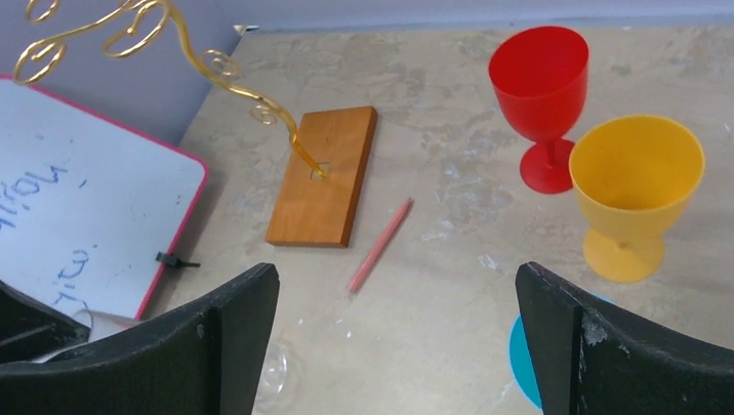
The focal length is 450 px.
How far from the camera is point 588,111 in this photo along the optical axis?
51.4 centimetres

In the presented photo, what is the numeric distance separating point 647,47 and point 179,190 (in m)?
0.664

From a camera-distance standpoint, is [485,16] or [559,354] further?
[485,16]

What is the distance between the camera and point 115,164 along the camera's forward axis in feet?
2.181

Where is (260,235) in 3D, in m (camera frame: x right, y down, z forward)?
(-0.150, 0.040, 0.649)

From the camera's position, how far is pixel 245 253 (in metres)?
0.645

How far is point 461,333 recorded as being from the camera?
1.516 feet

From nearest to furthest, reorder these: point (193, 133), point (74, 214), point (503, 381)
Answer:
point (503, 381)
point (74, 214)
point (193, 133)

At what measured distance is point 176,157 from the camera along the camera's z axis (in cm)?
69.7

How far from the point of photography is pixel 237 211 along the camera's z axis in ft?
2.267

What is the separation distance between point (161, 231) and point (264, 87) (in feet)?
1.000

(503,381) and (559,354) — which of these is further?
(503,381)

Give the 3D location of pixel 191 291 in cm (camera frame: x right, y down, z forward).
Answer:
(-25.4, 12.2, 66.0)

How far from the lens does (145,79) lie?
0.812 metres

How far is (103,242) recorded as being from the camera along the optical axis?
2.096ft

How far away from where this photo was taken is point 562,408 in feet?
0.343

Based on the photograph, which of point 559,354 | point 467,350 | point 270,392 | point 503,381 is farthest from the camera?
point 270,392

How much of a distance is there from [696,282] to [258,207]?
553 millimetres

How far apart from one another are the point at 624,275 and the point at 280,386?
0.400 metres

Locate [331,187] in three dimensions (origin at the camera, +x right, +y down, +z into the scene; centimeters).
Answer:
(-4.6, -2.7, 60.5)

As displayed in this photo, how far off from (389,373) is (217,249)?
334mm

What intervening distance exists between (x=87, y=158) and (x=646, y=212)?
0.689m

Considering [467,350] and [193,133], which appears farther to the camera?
[193,133]
